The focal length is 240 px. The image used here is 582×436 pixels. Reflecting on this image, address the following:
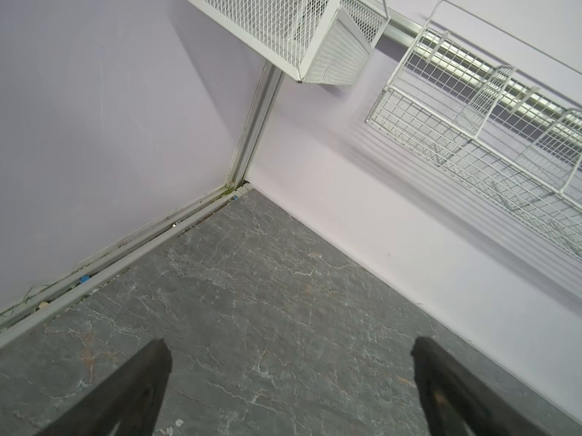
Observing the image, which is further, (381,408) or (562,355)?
(562,355)

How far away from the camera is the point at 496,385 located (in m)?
0.481

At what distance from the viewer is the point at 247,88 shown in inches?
17.99

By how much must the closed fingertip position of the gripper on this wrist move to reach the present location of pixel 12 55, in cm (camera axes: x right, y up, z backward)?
(-19.3, 15.6, -7.2)

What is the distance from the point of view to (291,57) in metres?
0.207

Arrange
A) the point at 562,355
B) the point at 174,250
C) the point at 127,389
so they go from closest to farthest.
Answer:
the point at 127,389 → the point at 174,250 → the point at 562,355

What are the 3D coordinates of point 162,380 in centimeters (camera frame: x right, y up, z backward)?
(-4.8, -5.7, -9.1)

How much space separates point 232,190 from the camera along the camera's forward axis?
58.4 cm

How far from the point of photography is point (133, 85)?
0.839ft

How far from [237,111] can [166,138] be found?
17.2 cm

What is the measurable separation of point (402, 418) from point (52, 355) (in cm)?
42.4

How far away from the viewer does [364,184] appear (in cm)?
53.1

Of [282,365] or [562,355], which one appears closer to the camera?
[282,365]

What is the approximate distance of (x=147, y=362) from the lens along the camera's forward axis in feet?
0.268

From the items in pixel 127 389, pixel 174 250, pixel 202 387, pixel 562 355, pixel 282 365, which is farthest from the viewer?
pixel 562 355

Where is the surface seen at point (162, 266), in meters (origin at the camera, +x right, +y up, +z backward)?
(-0.182, -0.063, -0.345)

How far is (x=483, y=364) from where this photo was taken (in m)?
0.508

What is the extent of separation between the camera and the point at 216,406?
10.32 inches

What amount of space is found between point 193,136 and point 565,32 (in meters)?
0.557

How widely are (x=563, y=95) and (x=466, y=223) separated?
8.87 inches

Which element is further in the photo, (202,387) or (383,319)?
(383,319)

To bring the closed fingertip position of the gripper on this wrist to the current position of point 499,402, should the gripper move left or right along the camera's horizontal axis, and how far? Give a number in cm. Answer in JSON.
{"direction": "right", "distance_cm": 5.9}

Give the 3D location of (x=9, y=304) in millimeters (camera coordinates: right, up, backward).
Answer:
(-301, -86, -256)

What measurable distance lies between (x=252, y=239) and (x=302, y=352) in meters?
0.202

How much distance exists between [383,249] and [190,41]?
0.508m

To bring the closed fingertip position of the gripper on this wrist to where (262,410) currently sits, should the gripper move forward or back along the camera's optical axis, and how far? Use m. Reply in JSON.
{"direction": "forward", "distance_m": 0.184}

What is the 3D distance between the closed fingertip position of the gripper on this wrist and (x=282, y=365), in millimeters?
264
